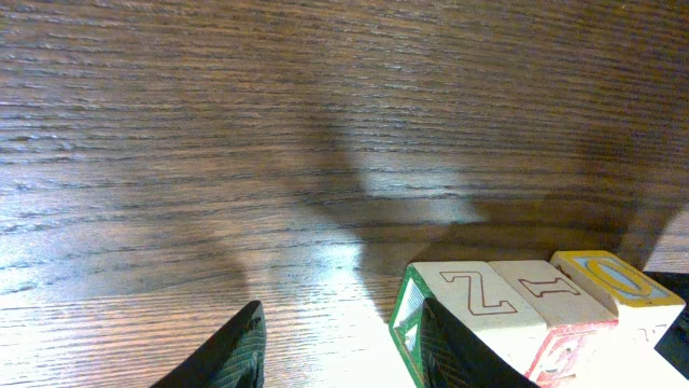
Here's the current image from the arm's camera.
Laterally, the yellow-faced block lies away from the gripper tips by 9.7 centimeters to the right.
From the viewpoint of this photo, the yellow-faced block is 11.1 centimeters away.
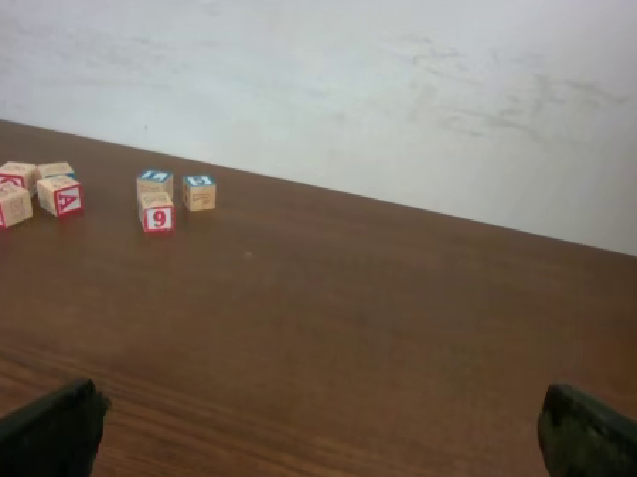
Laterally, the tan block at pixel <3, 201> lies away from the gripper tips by 29.5 centimeters to the left.
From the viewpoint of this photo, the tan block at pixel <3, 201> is 42.3 centimeters away.
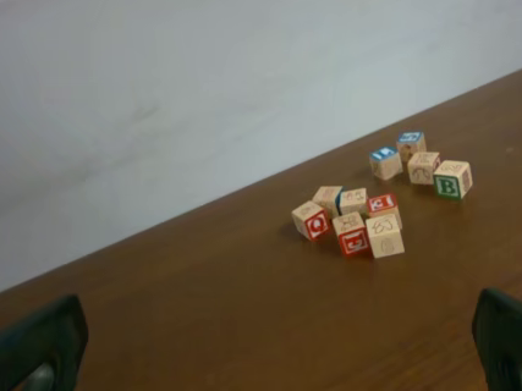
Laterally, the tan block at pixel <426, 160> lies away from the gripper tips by 17.3 centimeters to the right.
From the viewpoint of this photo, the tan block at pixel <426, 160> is 47.9 centimeters away.
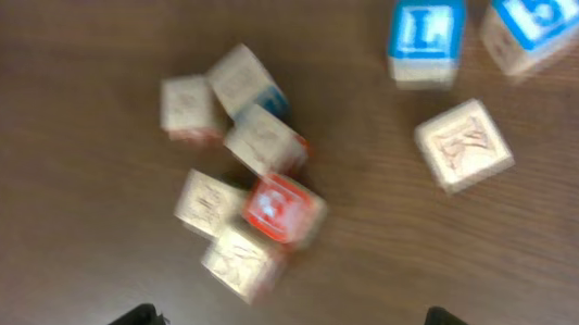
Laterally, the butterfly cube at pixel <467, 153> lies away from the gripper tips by 8.3 centimeters to the right.
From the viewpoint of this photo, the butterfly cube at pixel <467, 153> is 16.4 centimeters away.
